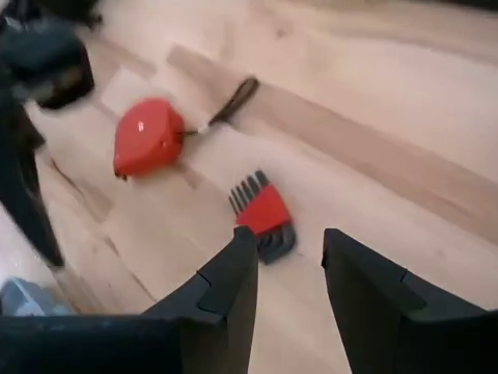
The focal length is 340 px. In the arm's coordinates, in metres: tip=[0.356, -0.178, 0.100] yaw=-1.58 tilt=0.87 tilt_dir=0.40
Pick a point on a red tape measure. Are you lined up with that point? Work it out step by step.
Red tape measure: at (149, 135)
Spot straight below the gripper: (354, 284)
Gap right in the image ≈ -0.141 m
Gap up in the image ≈ 0.118 m
Image right, in the arm's axes = (cos(yaw), sin(yaw)) = (cos(-1.58), sin(-1.58)) = (-0.009, -1.000)
Image up, in the arm's axes = (-sin(yaw), cos(yaw)) = (1.000, -0.009)
Move = gap right × image right + gap up × image up = -0.141 × (-0.009, -1.000) + 0.118 × (1.000, -0.009) = (0.119, 0.140) m
New position = tip + move = (0.356, -0.178) + (0.119, 0.140) = (0.475, -0.038) m
Length of the move = √(0.119² + 0.140²) = 0.184 m
Lined up (within 0.02 m)? 0.184 ≥ 0.02, so no
